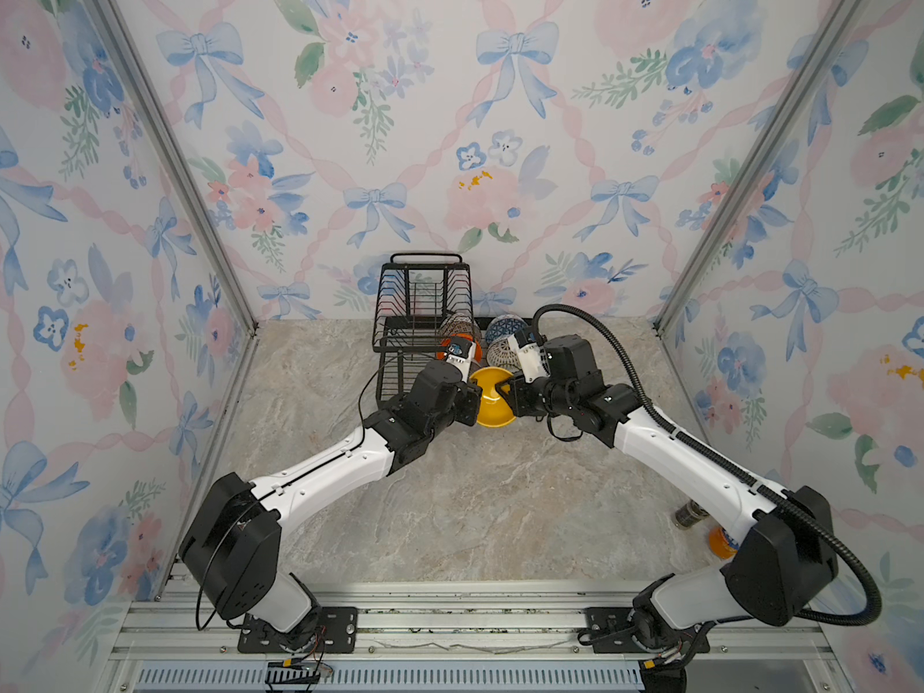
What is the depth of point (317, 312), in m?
1.244
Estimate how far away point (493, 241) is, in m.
1.070
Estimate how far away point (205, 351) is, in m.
1.046
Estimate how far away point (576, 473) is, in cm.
94.7
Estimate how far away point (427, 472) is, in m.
0.953
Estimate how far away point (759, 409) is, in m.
0.905
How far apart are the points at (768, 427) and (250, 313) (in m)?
1.294
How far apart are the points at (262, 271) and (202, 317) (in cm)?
19.2
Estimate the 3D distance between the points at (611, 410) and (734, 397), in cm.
60.9
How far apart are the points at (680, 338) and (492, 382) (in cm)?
69.1
